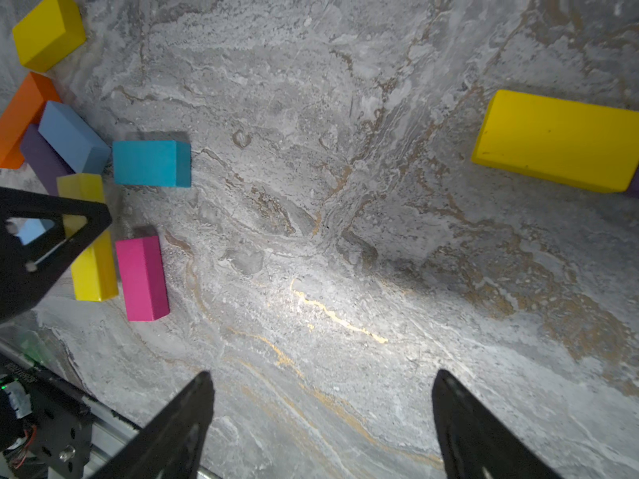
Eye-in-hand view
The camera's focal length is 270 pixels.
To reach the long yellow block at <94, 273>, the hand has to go left.
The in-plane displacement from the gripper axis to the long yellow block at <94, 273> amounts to 0.180 m left and 0.030 m down.
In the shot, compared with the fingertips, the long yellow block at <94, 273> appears higher.
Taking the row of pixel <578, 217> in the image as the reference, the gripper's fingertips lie below it.
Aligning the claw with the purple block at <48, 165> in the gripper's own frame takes 0.235 m left and 0.036 m up.
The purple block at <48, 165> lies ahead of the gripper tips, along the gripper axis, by 0.161 m.
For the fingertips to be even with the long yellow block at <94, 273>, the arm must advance 0.109 m.
